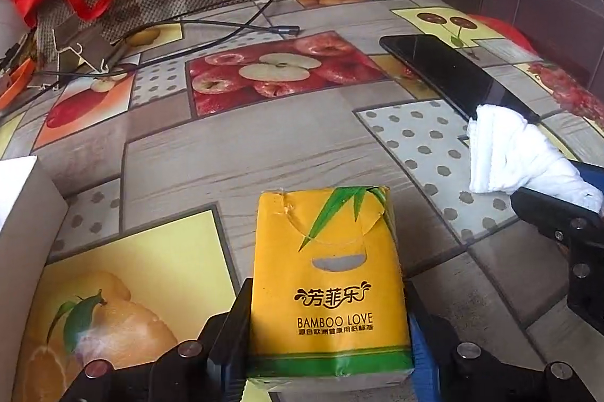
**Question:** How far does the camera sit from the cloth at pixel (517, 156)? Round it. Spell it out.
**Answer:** fourteen centimetres

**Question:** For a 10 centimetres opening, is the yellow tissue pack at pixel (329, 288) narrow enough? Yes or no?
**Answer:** yes

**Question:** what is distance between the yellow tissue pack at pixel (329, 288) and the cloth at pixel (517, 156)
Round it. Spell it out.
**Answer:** twelve centimetres

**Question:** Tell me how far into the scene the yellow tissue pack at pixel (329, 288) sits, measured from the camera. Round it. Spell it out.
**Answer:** ten centimetres

